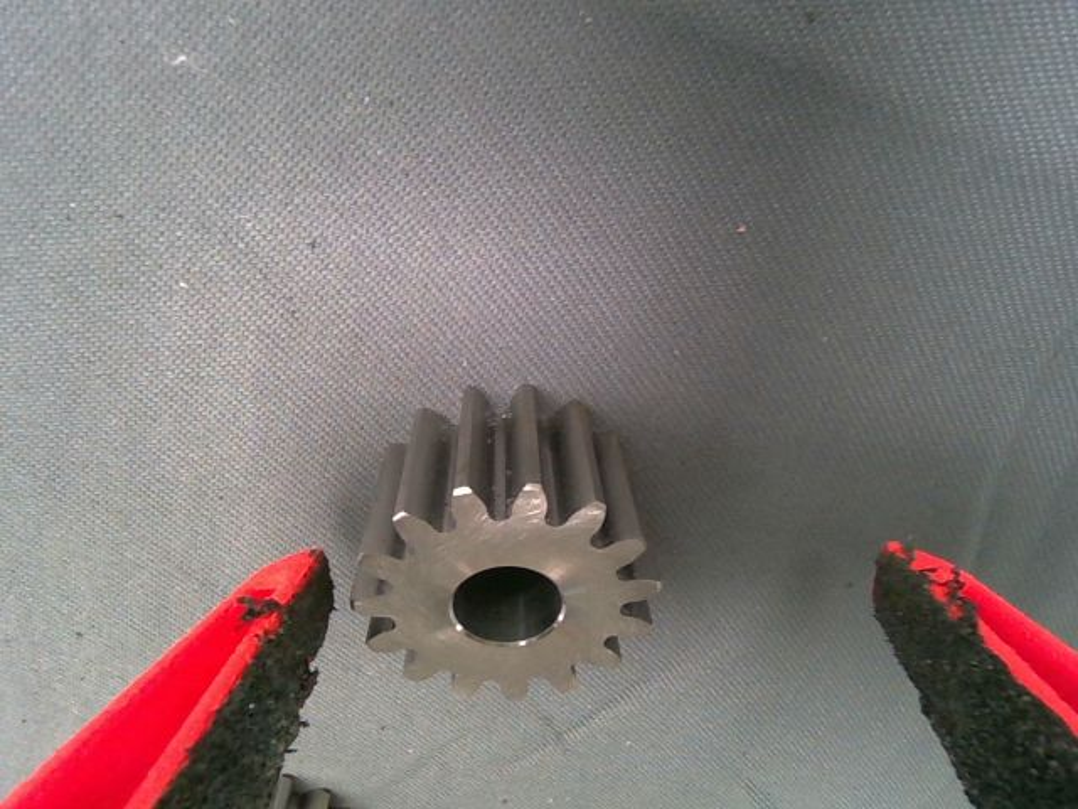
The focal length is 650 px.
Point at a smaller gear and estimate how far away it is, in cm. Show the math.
Location: (497, 563)
Edge pixels: (373, 509), (630, 571)
Apparent span = sqrt((630 - 373)**2 + (571 - 509)**2) = 264 px
True span ~ 3.6 cm
Distance = focal length * true span / apparent span = 650 * 3.6 / 264 = 8.9 cm
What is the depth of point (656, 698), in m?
0.139
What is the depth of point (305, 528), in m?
0.109
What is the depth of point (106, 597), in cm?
11.4
